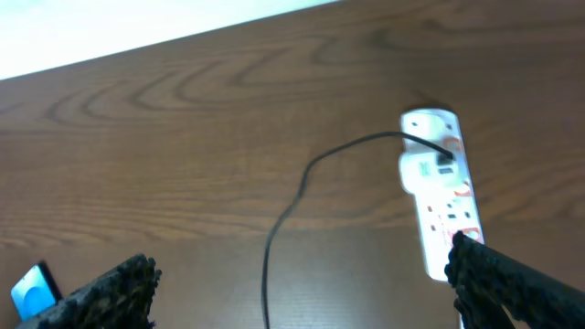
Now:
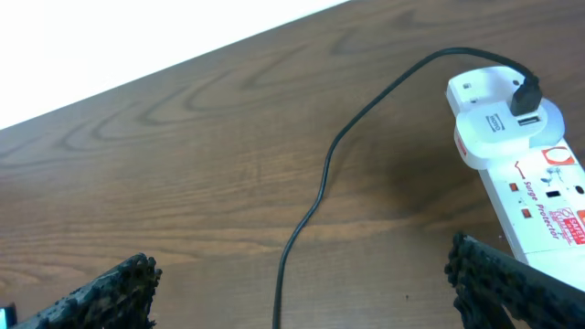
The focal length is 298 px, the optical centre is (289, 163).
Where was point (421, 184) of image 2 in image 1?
[372, 193]
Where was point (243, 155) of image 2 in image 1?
[234, 152]
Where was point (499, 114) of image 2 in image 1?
[428, 163]
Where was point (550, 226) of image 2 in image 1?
[445, 237]
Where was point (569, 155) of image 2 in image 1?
[468, 189]
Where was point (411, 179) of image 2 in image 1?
[365, 189]
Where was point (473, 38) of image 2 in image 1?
[430, 70]
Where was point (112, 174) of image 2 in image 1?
[112, 154]
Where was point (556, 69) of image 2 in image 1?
[481, 112]
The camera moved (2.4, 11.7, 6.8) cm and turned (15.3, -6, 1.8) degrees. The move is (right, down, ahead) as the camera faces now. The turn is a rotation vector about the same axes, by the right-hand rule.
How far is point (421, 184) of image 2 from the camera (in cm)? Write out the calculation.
In image 1: (372, 193)
Lens distortion: small
With the camera's turn undone = (372, 193) rotated by (-15.3, 6, -1.8) degrees = (416, 277)
Parallax in y = 277 - 184 = 93 px
Pixels from centre = 277 - 163 = 114 px
Depth = (focal length * move down - pixels from centre * move ahead) / parallax = (298 * 11.7 - 114 * 6.8) / 93 = (3486.6 - 775.2) / 93 = 2711.4 / 93 = 29.2 cm
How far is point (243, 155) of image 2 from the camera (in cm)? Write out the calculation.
In image 1: (234, 152)
Lens distortion: small
With the camera's turn undone = (234, 152) rotated by (-15.3, 6, -1.8) degrees = (266, 234)
Parallax in y = 234 - 155 = 79 px
Pixels from centre = 234 - 163 = 71 px
Depth = (focal length * move down - pixels from centre * move ahead) / parallax = (298 * 11.7 - 71 * 6.8) / 79 = (3486.6 - 482.8) / 79 = 3003.8 / 79 = 38.0 cm
